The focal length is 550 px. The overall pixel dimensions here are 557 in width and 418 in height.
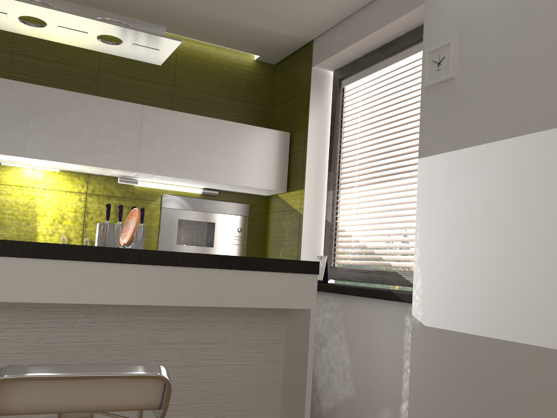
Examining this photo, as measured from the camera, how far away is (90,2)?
3462 mm

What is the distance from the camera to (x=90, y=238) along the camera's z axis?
11.8 ft

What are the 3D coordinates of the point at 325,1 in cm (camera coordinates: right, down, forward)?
(28, -122, 325)

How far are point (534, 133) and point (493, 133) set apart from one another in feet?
0.62

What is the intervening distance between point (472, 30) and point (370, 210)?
1311 mm

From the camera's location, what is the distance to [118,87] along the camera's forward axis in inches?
148

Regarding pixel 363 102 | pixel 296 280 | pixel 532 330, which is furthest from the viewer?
pixel 363 102

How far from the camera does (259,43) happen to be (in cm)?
392

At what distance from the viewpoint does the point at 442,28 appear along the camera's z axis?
2.51 metres

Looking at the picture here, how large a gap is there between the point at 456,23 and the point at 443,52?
129 millimetres

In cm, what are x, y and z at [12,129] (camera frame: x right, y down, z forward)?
(-150, -45, 313)

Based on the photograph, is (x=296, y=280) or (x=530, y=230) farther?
(x=296, y=280)

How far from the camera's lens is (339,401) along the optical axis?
122 inches

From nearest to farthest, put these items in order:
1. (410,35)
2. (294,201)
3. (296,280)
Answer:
(296,280) → (410,35) → (294,201)

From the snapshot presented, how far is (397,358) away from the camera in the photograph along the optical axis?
2.72 meters

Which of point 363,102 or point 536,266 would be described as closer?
point 536,266

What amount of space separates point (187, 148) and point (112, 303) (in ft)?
6.09

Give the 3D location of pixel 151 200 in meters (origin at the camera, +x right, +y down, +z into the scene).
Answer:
(-0.87, -0.06, 3.81)

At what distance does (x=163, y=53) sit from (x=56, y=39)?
44 cm

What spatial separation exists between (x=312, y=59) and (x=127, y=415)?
2631 millimetres

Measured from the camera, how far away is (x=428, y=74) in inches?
99.9

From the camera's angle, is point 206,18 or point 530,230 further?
point 206,18

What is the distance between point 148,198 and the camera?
12.4 ft
